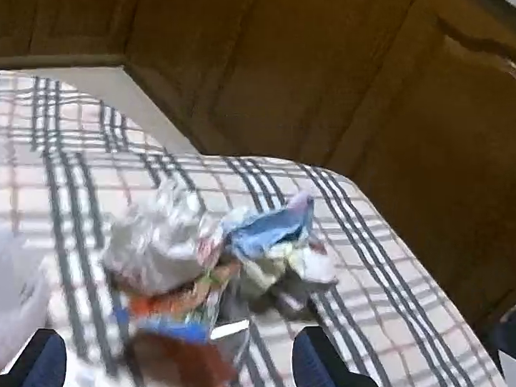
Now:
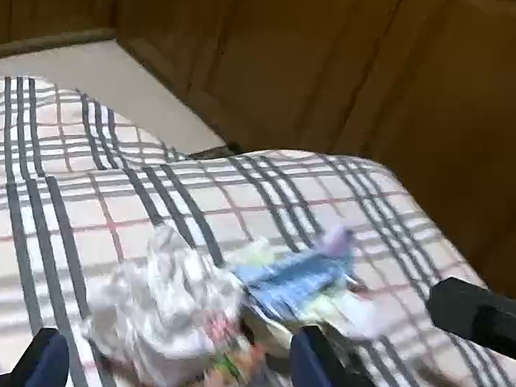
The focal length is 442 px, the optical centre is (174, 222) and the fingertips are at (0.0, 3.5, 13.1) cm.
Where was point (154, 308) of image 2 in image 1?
[163, 222]
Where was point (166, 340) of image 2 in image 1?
[169, 245]
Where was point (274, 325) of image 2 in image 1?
[249, 265]
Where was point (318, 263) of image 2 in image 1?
[285, 218]
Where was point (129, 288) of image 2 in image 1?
[143, 214]
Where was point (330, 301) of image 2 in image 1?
[293, 249]
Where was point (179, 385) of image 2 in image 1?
[174, 289]
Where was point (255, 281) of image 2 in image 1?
[236, 230]
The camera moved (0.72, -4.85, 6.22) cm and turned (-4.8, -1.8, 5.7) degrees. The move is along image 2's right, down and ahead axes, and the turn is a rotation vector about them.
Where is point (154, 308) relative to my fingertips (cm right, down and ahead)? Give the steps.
Match in image 1: (163, 222)
Lens distortion: small
With the camera's turn undone = (163, 222) rotated by (4.8, 1.8, -5.7) degrees = (175, 185)
Parallax in y = 185 - 308 = -123 px
Pixels from centre = 185 - 222 = -37 px
Depth = (focal length * move down - pixels from centre * move ahead) / parallax = (442 * (-4.85) - (-37) * 6.22) / (-123) = (-2143.7 - (-230.14)) / (-123) = -1913.56 / (-123) = 15.6 cm
Right of the camera = (x - centre x) * depth / focal length = (154 - 174) * 15.6 / 442 = -0.7 cm
Down from the camera = (y - centre y) * depth / focal length = (308 - 222) * 15.6 / 442 = 3.0 cm
From the fingertips = (right, down, depth) - fingertips = (-0.7, 3.0, 15.6) - (0.0, 3.5, 13.1) = (-0.7, -0.5, 2.5) cm
Between the fingers? no
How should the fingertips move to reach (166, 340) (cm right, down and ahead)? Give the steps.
Match in image 1: (169, 245)
Lens distortion: small
With the camera's turn undone = (169, 245) rotated by (4.8, 1.8, -5.7) degrees = (183, 208)
Parallax in y = 208 - 340 = -132 px
Pixels from centre = 208 - 222 = -14 px
Depth = (focal length * move down - pixels from centre * move ahead) / parallax = (442 * (-4.85) - (-14) * 6.22) / (-132) = (-2143.7 - (-87.08)) / (-132) = -2056.62 / (-132) = 15.6 cm
Right of the camera = (x - centre x) * depth / focal length = (166 - 174) * 15.6 / 442 = -0.3 cm
Down from the camera = (y - centre y) * depth / focal length = (340 - 222) * 15.6 / 442 = 4.2 cm
From the fingertips = (right, down, depth) - fingertips = (-0.3, 4.2, 15.6) - (0.0, 3.5, 13.1) = (-0.3, 0.7, 2.5) cm
Between the fingers? no
